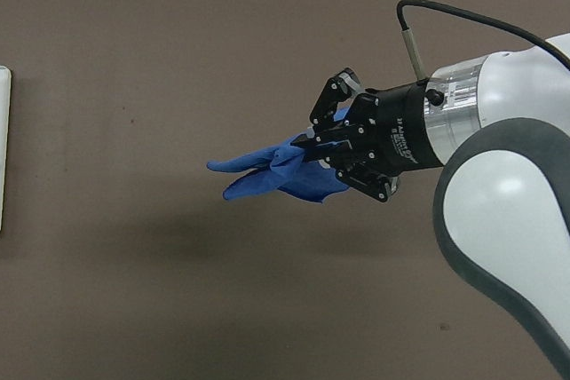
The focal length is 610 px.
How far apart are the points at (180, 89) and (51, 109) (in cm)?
18.1
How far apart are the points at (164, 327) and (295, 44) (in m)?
0.438
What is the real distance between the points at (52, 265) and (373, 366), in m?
0.463
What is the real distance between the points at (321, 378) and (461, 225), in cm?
55.4
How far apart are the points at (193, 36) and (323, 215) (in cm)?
31.9
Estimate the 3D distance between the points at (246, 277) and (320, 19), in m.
0.382
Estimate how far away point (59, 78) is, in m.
0.856
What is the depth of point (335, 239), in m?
0.844
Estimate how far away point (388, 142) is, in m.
0.505
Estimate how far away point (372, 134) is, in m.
0.547
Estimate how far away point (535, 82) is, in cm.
40.8
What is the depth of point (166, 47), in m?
0.875
